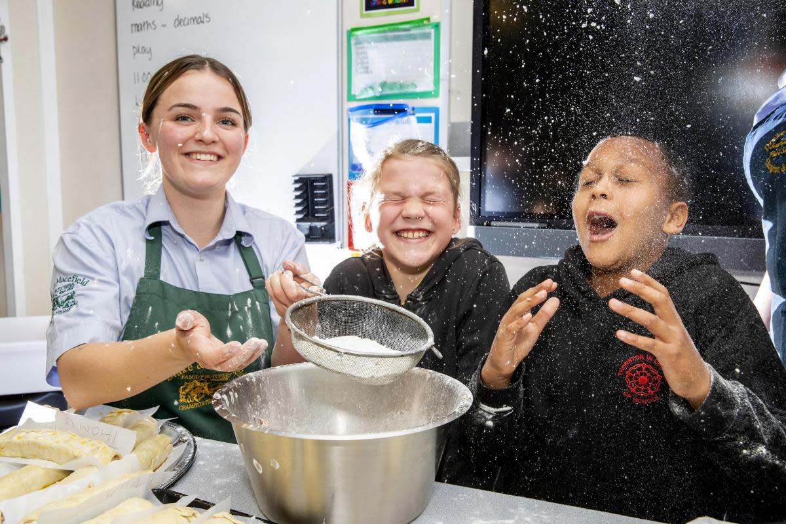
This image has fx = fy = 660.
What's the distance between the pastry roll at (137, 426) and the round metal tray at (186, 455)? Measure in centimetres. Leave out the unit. 10.0
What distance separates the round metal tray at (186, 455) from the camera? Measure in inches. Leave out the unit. 38.0
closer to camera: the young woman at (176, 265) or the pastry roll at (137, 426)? pastry roll
